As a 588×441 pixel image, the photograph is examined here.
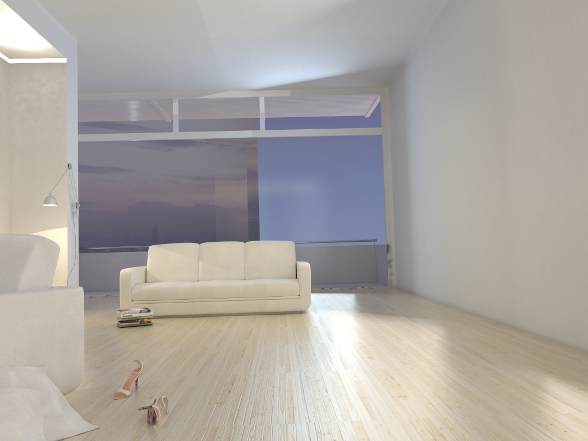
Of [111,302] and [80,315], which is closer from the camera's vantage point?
[80,315]

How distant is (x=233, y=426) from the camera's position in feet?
7.01

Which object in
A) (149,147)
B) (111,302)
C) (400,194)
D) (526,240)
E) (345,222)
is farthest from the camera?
(149,147)

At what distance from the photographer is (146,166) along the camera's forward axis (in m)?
13.9

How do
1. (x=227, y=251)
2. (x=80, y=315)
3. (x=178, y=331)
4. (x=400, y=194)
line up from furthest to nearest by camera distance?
(x=400, y=194) > (x=227, y=251) > (x=178, y=331) > (x=80, y=315)

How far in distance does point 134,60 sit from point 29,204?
263 cm

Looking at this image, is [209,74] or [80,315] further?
[209,74]

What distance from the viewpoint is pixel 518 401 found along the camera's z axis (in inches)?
93.1

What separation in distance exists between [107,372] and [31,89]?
184 inches

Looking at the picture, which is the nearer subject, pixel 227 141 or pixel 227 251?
pixel 227 251

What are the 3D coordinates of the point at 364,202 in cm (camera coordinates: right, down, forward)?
(125, -31, 906)

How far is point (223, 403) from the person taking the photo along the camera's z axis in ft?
8.11

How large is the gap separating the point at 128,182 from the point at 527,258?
11393mm

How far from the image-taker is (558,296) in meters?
3.71

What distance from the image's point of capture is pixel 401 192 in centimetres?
839

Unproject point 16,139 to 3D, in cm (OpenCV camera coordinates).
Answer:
(-347, -102, 637)

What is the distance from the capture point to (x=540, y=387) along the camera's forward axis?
2586 mm

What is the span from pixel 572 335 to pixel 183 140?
12.7 meters

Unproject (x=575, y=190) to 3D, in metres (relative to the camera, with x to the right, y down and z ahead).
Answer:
(1.91, -0.20, 3.45)

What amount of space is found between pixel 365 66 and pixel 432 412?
6.67m

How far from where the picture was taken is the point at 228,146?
357 inches

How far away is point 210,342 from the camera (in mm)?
4134

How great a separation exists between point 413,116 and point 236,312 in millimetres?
3939
